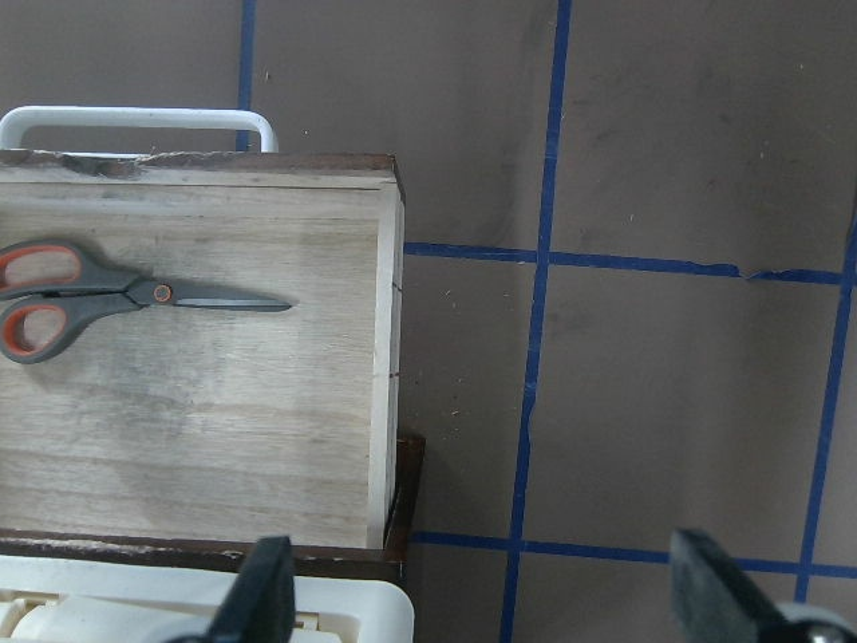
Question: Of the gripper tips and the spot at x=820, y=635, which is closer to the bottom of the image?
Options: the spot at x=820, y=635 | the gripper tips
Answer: the spot at x=820, y=635

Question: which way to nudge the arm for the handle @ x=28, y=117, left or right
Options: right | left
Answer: left

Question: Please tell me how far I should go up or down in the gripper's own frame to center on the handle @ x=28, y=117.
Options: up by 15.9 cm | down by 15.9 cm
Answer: up by 15.9 cm

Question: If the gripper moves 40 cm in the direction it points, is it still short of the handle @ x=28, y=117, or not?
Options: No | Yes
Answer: No

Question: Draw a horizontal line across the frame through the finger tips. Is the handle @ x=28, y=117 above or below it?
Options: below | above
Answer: above

